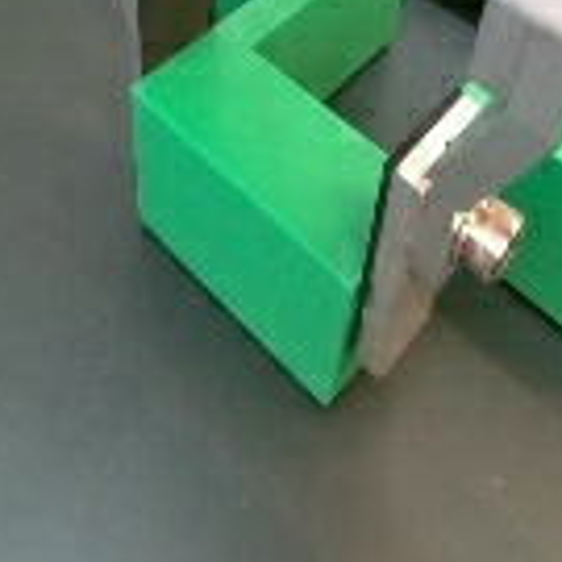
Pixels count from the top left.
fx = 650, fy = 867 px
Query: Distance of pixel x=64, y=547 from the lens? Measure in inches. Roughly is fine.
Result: 5 inches
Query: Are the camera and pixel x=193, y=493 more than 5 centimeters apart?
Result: Yes
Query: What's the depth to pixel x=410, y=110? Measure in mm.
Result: 202 millimeters
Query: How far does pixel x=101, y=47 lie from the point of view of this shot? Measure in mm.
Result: 201 millimeters
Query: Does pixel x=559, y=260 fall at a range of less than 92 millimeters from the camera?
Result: No
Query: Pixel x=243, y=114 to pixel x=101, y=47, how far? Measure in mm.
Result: 70 millimeters
